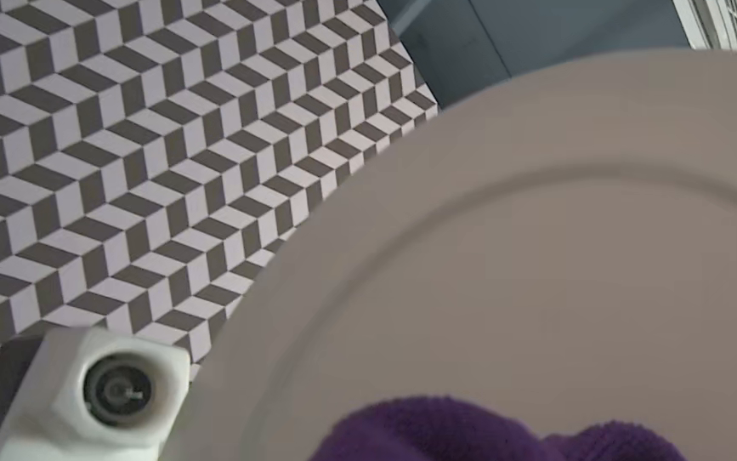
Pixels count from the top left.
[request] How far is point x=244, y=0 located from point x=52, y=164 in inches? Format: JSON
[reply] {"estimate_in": 9.4}
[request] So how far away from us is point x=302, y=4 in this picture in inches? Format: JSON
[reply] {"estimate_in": 28.9}
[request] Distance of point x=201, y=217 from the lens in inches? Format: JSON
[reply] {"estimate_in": 26.7}
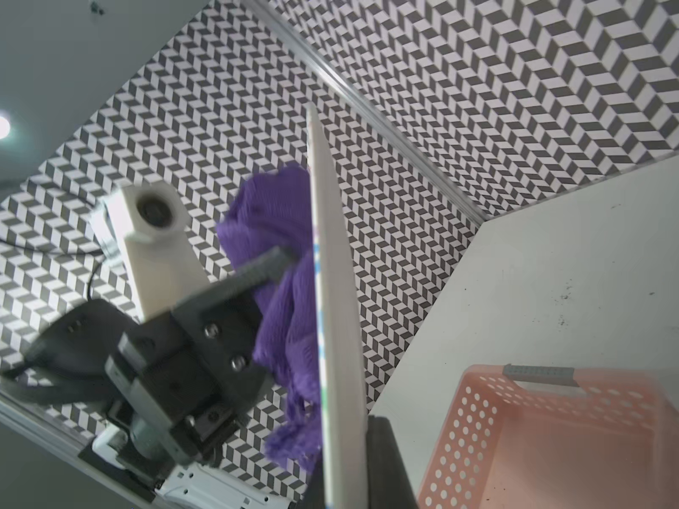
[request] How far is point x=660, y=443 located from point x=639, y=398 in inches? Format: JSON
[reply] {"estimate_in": 1.7}
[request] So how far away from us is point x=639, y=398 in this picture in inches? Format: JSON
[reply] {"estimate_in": 9.0}
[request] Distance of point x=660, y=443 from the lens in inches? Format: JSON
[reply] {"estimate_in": 7.6}
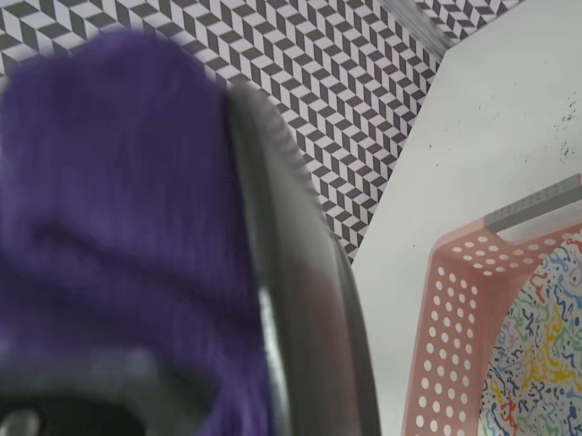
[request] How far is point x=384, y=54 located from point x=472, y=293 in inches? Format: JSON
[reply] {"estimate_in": 20.8}
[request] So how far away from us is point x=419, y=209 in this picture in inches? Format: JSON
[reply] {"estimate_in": 20.5}
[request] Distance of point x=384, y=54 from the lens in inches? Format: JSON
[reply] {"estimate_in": 27.7}
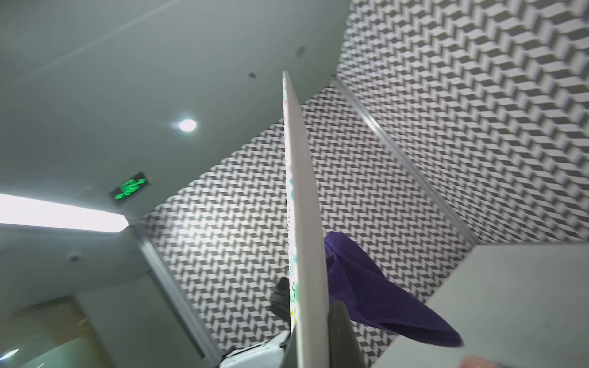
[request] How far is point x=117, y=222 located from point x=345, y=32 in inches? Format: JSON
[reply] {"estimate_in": 37.1}
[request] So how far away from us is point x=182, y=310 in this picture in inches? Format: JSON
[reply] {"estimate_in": 27.7}
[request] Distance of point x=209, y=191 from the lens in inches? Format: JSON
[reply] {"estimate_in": 31.9}
